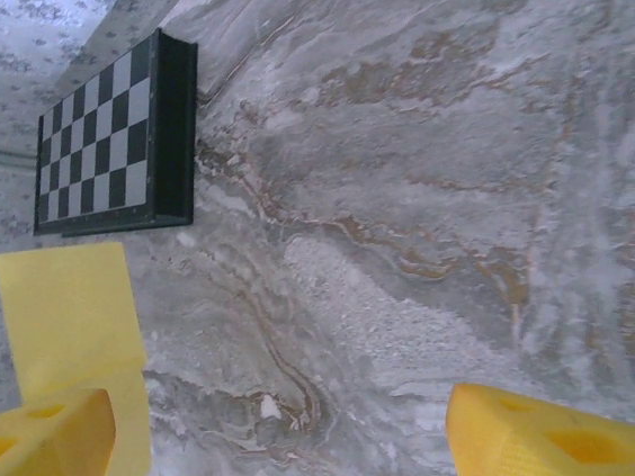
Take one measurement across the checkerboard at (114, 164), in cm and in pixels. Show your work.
True size: about 18.0 cm
Opposite edges: (113, 229), (117, 60)
Size in pixels = sqrt((117 - 113)^2 + (229 - 60)^2) = 169 px
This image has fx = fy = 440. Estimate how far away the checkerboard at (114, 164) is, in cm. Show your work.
Distance = focal length * true size / size in pixels = 440 * 18.0 / 169 = 46.9 cm
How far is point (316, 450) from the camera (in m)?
0.298
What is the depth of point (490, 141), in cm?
22.6
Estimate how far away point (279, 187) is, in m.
0.337
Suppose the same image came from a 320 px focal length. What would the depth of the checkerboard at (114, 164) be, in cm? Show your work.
Distance = focal length * true size / size in pixels = 320 * 18.0 / 169 = 34.1 cm
